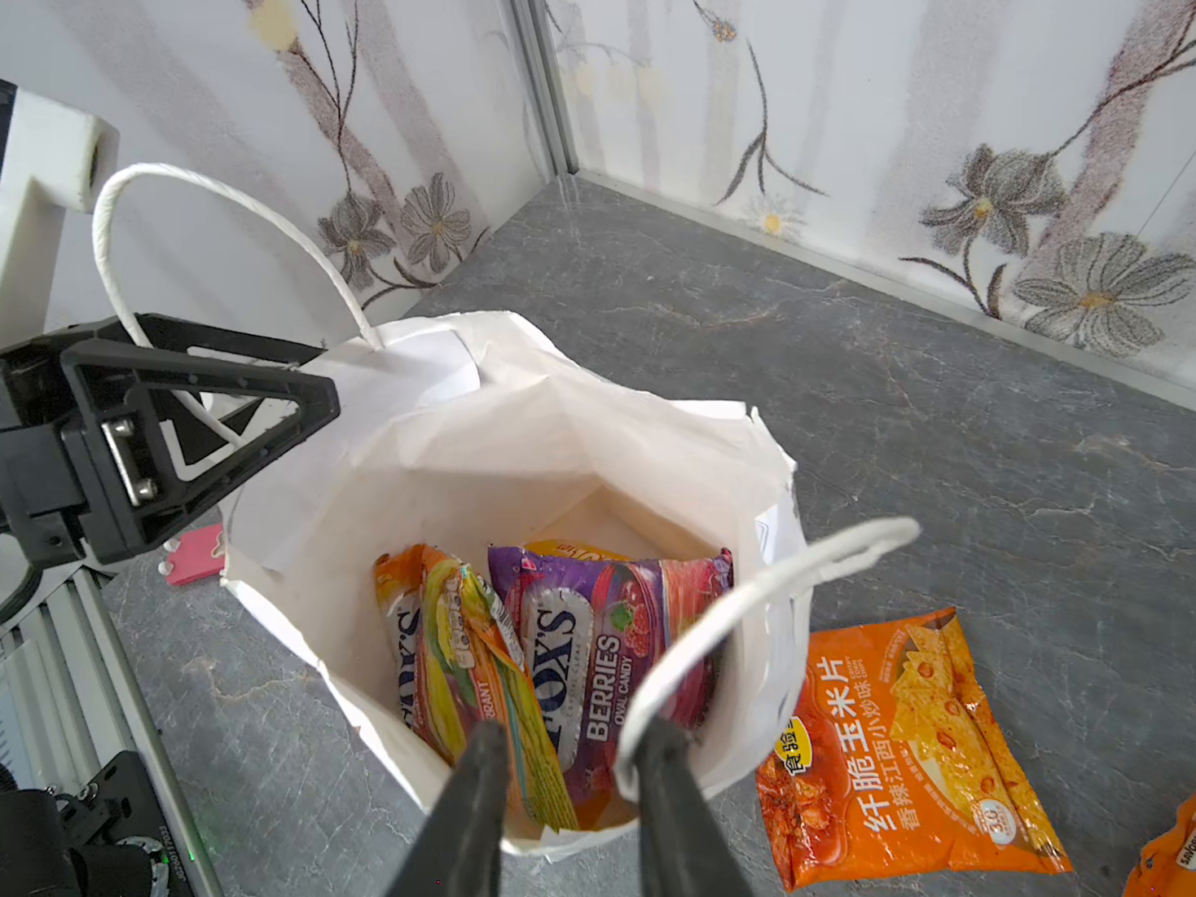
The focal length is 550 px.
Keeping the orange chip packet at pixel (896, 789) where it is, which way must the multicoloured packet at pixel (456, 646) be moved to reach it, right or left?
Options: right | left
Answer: right
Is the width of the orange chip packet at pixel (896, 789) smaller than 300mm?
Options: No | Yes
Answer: Yes
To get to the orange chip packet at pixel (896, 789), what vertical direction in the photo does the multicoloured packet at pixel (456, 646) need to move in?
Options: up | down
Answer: down
